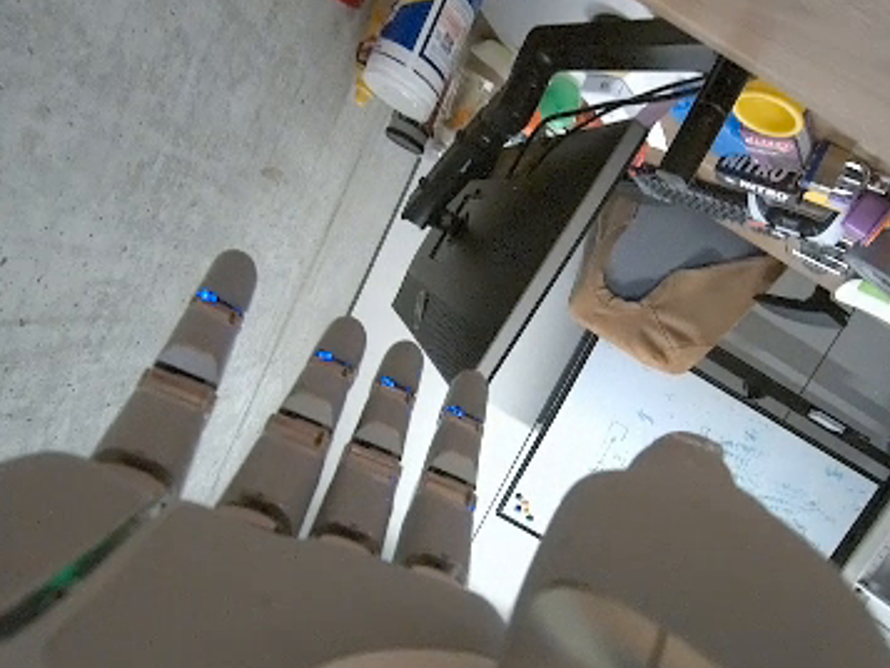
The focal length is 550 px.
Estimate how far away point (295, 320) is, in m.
1.608
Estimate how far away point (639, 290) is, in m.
1.584
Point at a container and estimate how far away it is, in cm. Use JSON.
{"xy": [410, 68], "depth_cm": 73.7}
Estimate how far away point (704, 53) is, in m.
0.525
